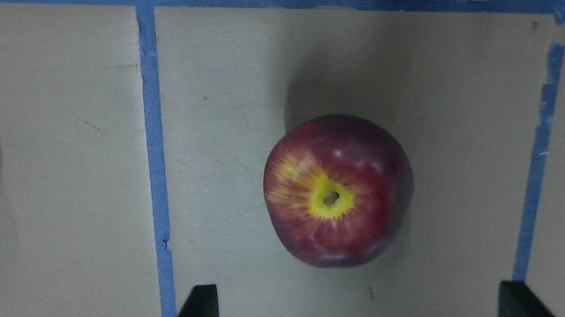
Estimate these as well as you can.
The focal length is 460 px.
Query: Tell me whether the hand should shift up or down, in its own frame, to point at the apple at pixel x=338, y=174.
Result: Up.
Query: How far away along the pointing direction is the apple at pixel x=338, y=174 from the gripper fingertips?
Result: Roughly 5.5cm.
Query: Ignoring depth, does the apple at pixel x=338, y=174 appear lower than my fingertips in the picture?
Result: No.
